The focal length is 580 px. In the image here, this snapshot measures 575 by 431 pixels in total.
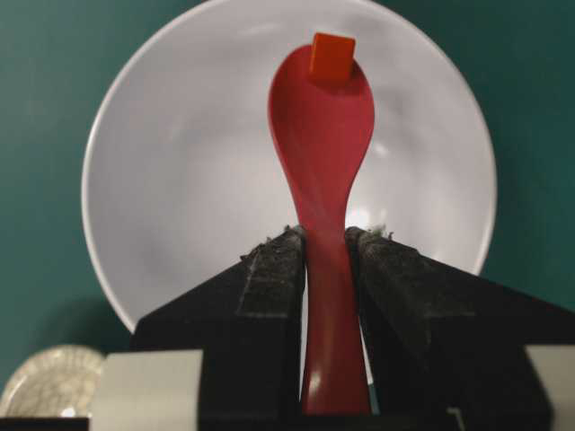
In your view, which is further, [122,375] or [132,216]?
[132,216]

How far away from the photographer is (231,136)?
266 millimetres

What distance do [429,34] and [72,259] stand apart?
0.205 meters

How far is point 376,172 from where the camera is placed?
0.857ft

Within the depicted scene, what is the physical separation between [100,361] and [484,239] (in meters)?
0.168

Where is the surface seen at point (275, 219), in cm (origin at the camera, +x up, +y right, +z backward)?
(0.2, -0.4, -27.1)

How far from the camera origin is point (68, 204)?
0.928 feet

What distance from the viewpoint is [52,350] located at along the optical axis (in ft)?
0.834

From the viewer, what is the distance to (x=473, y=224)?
0.223 m

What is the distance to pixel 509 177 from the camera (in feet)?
0.930

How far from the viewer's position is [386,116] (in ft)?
0.824

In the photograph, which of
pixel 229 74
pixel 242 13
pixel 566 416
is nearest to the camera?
pixel 566 416

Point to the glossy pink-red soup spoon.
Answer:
(322,135)

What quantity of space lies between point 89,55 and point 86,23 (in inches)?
0.60

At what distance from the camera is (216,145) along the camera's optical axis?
0.264 m

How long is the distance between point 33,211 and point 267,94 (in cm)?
12.7

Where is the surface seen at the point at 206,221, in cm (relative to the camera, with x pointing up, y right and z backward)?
(0.1, -3.5, -26.6)

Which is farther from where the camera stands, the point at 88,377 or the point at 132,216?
the point at 88,377

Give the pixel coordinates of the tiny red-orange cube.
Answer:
(331,56)
